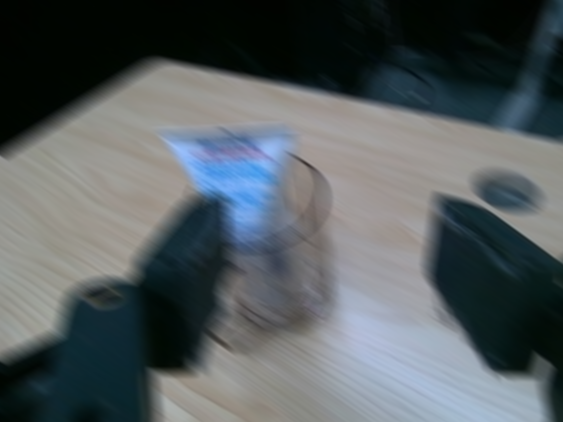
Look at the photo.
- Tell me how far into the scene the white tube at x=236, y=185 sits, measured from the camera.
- 0.183 m.
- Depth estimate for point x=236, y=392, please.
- 0.241 m.
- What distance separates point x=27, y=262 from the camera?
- 0.354 m.
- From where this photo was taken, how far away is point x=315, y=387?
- 0.235 m.
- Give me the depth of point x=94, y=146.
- 0.474 m.
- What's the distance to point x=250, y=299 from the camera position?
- 0.230 m.
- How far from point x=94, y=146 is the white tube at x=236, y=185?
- 0.363 m.
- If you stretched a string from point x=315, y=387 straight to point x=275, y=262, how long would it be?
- 0.093 m.
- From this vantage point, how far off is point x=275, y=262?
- 0.198 m.
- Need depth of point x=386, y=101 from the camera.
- 1.582 m.
